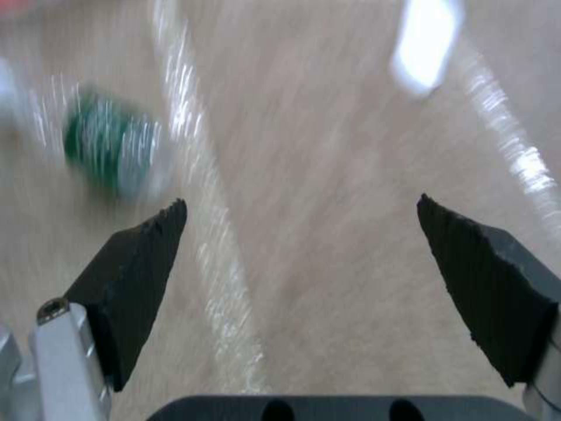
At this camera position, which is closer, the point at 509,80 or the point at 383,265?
the point at 383,265

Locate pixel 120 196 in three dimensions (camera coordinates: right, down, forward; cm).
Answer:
(-18.0, -1.1, 31.8)

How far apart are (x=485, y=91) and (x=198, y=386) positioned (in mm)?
677

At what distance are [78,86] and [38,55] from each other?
57 mm

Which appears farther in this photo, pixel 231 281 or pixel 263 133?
pixel 263 133

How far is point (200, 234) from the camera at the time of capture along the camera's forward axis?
1.066ft

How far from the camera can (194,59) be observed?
0.42m

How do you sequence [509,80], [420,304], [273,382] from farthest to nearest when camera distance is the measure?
[509,80]
[420,304]
[273,382]

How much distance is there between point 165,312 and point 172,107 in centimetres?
20.3

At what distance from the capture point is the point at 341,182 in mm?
405

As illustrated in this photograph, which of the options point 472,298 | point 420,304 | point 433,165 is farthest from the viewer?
point 433,165

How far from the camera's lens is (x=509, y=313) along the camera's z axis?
80 mm

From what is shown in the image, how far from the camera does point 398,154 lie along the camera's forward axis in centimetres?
45.6

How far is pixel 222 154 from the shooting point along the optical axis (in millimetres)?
371

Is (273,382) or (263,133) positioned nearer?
(273,382)

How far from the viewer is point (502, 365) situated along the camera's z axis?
0.08 meters

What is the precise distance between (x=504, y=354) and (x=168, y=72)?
0.42 metres

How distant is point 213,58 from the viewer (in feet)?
1.40

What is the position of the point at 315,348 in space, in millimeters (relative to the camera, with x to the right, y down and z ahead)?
(38, 115, 312)

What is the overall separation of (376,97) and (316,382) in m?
0.37

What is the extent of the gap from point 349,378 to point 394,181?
0.760ft

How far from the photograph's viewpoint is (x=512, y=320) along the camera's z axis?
0.08 meters

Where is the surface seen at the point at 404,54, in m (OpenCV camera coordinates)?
(0.241, -0.228, 0.556)
